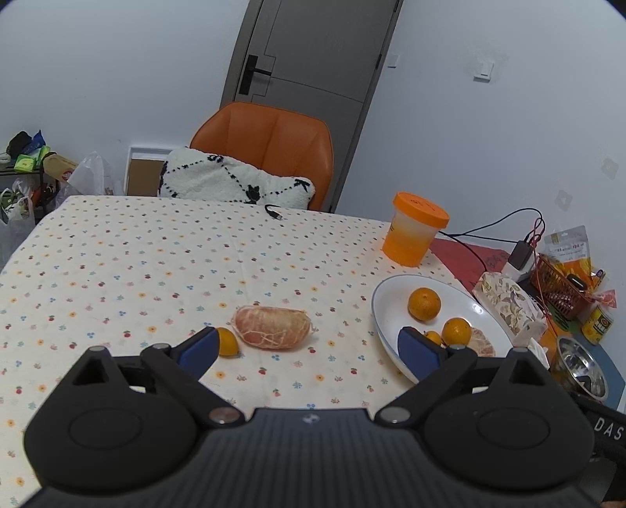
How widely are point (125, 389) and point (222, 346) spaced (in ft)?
0.581

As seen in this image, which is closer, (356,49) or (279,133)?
(279,133)

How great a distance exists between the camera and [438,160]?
112.9 cm

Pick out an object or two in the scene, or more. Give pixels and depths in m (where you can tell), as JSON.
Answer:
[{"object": "orange chair", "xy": [270, 152], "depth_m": 0.910}, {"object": "red basket", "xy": [563, 289]}, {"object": "small orange kumquat", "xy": [228, 341], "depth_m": 0.234}, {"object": "orange-lidded jar", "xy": [415, 235], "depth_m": 0.454}, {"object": "white plate", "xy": [391, 313], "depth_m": 0.334}]

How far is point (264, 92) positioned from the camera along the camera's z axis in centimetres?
140.3

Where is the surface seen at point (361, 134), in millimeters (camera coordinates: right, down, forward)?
(321, -804, 1702)

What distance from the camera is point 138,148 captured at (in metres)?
1.336

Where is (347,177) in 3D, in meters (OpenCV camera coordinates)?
(0.245, -0.554, 1.855)

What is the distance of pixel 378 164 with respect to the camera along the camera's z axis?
1546 millimetres

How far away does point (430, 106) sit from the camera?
1149mm

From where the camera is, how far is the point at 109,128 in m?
1.212

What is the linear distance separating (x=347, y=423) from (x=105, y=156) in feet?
5.955

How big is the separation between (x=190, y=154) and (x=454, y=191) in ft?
3.227

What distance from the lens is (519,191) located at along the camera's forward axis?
77.5 centimetres

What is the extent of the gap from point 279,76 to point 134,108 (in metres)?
0.828

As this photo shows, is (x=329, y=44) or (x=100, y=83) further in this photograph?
(x=329, y=44)

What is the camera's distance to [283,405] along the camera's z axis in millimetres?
214

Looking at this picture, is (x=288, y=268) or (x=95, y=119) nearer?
(x=288, y=268)
